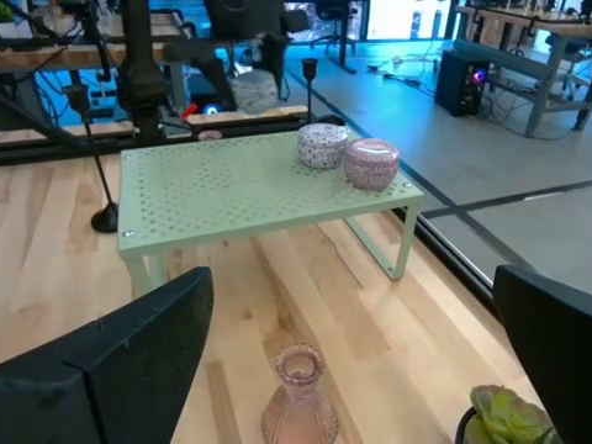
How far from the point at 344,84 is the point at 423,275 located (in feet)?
12.79

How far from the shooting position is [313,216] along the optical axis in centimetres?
41.3

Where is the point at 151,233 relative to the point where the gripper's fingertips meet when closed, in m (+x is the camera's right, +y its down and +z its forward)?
(-0.153, -0.007, 0.275)

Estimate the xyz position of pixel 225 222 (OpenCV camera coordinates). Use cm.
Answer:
(-6.8, 0.0, 39.8)

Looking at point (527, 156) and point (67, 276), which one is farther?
point (527, 156)

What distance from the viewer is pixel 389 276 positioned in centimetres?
52.9

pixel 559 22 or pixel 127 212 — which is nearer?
pixel 127 212

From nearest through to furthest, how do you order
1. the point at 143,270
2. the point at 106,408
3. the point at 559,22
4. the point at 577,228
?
the point at 106,408, the point at 143,270, the point at 577,228, the point at 559,22

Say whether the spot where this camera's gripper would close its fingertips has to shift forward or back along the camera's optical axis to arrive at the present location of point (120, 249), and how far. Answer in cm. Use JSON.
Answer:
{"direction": "forward", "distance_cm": 25.6}

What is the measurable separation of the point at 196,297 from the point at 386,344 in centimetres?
38.3

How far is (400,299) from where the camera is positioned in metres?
0.49

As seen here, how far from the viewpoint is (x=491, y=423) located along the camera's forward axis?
290 millimetres

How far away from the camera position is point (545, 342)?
0.08 metres

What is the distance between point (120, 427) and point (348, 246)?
52.9 cm

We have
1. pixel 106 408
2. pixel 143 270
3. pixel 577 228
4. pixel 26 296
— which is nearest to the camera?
pixel 106 408

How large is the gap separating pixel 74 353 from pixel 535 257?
216.4 centimetres

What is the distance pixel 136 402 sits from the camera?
7.3 centimetres

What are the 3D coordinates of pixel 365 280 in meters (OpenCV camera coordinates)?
(0.093, 0.077, 0.523)

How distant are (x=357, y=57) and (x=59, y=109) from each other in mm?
3608

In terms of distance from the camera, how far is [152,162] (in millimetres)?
505

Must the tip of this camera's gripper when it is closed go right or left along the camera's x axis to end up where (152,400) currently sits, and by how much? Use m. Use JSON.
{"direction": "left", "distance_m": 0.046}

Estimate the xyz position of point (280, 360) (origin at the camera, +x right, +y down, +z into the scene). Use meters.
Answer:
(-0.012, 0.111, 0.323)

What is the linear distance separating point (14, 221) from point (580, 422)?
2.454ft

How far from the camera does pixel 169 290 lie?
3.58 inches

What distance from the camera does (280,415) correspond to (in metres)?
0.35

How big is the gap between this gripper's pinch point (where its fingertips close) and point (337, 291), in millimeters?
408

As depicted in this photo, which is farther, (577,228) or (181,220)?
(577,228)
